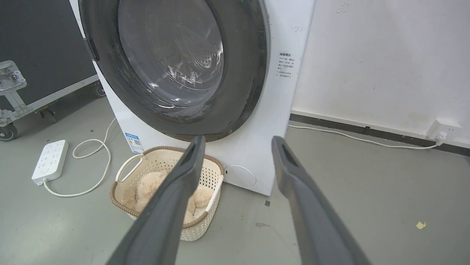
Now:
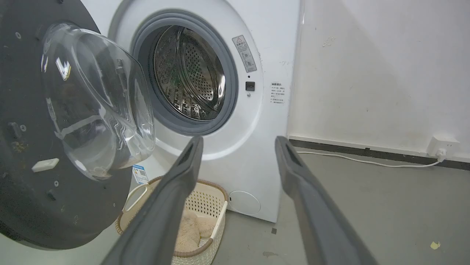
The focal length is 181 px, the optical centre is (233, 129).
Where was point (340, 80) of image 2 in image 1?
[350, 53]
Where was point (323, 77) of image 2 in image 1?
[333, 48]
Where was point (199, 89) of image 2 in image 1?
[196, 54]
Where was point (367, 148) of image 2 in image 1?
[367, 127]
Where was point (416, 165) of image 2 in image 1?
[413, 147]
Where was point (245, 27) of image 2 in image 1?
out of view
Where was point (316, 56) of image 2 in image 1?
[328, 23]
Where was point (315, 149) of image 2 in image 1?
[314, 124]
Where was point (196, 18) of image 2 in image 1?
out of view
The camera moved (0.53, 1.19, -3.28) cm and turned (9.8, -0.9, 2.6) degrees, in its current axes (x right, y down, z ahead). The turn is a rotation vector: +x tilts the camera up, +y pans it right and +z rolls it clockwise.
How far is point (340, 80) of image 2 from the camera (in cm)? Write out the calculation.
Match in image 1: (350, 53)
Lens distortion: small
Corrected for the turn = (350, 53) rotated by (-9.8, 0.9, -2.6) degrees = (345, 82)
Shift in x = 345 - 340 = 5 px, too small to triangulate
Depth: about 82.1 cm
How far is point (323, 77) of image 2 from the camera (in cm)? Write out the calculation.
Match in image 1: (333, 48)
Lens distortion: small
Corrected for the turn = (333, 48) rotated by (-9.8, 0.9, -2.6) degrees = (328, 78)
Shift in x = 328 - 323 = 5 px, too small to triangulate
Depth: about 84.0 cm
